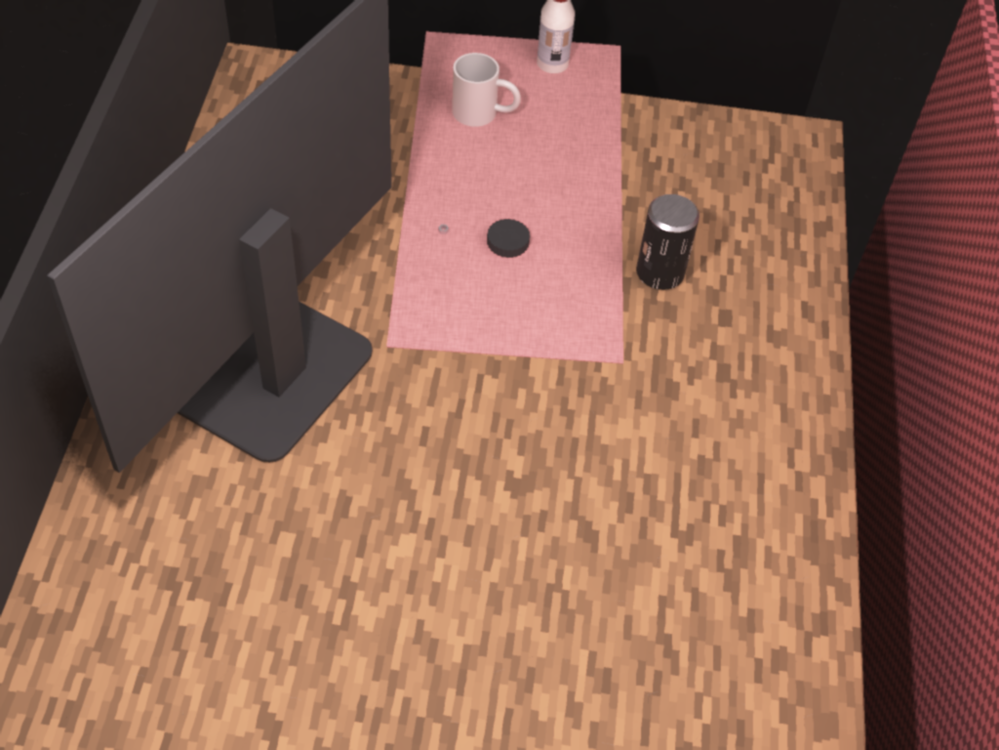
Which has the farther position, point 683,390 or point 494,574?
point 683,390

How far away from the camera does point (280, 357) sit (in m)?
1.555

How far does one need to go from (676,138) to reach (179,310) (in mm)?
868

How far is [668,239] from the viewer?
166.6cm

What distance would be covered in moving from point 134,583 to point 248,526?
140 millimetres

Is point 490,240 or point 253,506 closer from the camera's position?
point 253,506

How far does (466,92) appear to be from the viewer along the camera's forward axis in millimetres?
1869

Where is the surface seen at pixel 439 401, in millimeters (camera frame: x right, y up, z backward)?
(-74, -33, -1624)

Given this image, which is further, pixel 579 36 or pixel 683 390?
pixel 579 36

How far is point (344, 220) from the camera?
5.243ft

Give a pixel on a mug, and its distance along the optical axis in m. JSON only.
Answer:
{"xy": [479, 90], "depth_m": 1.863}

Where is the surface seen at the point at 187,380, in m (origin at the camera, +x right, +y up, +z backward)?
(-0.342, -0.006, -1.439)

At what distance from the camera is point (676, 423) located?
1.623 metres

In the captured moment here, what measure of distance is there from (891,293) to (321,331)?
0.879 metres

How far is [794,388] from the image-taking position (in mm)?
1665

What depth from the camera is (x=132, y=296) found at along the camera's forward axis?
4.156 ft

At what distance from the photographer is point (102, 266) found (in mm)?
1202

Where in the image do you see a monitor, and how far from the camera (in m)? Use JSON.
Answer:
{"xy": [238, 259], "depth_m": 1.414}

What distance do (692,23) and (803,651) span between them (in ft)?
3.957
